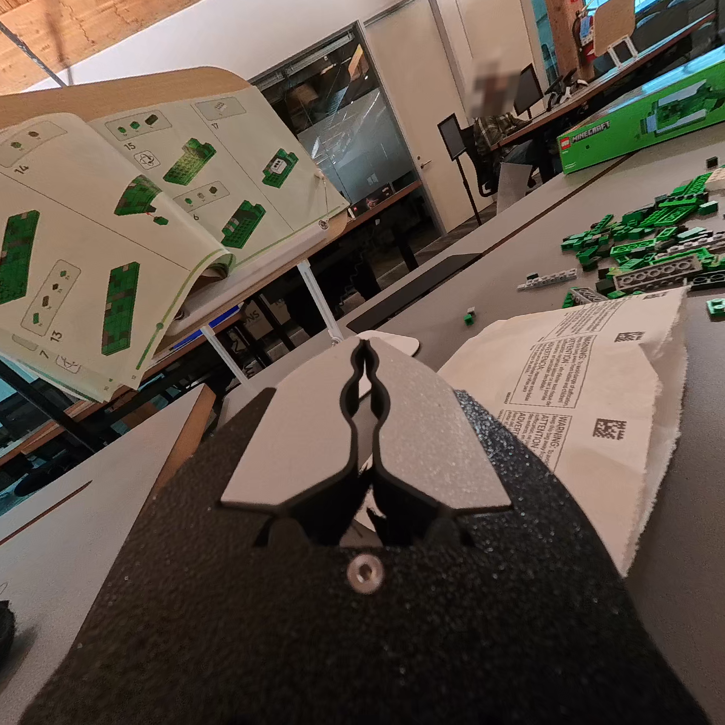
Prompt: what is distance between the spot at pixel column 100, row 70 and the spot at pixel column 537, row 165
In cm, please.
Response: roughly 385.8 centimetres

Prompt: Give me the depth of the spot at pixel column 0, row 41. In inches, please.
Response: roughly 95.7 inches

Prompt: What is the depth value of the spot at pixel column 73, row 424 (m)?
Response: roughly 1.419 metres

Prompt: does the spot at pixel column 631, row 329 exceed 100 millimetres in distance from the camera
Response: yes

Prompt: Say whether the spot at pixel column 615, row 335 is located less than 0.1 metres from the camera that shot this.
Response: no

